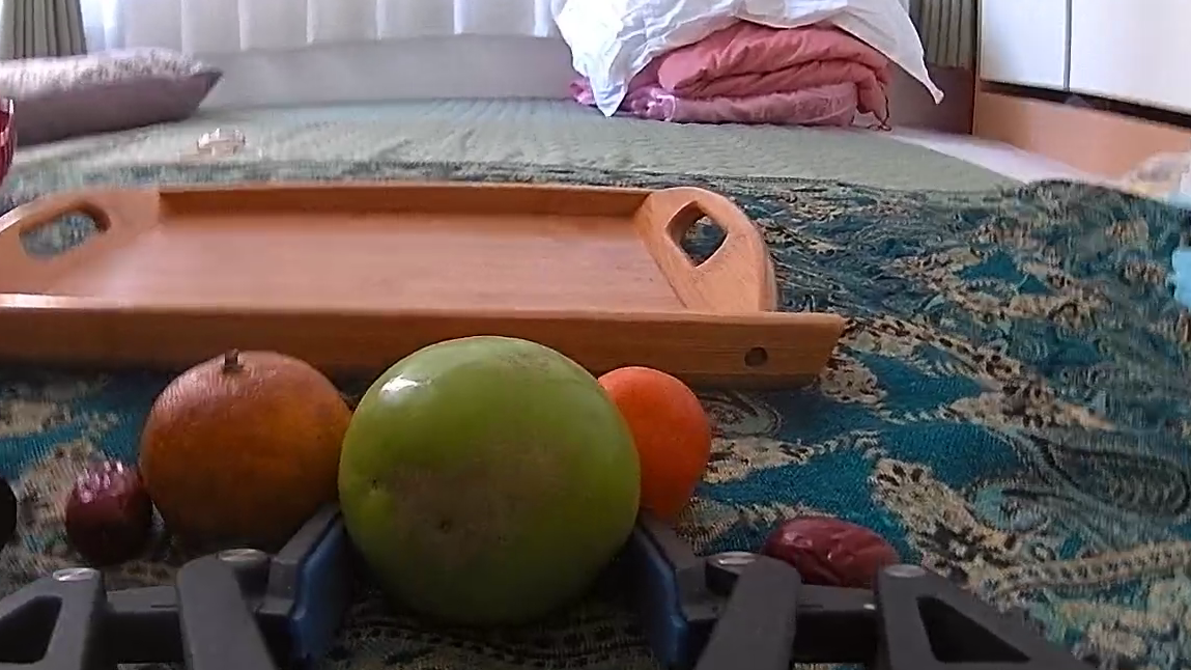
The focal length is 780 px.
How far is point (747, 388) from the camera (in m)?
0.26
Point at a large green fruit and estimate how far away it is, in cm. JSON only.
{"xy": [489, 466], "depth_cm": 11.3}
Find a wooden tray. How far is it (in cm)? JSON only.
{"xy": [345, 278], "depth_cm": 34.8}
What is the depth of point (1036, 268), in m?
0.37
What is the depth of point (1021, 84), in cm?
129.4
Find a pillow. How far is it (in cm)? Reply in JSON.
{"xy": [138, 86], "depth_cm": 132.8}
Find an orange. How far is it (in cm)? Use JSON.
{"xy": [668, 423], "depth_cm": 16.2}
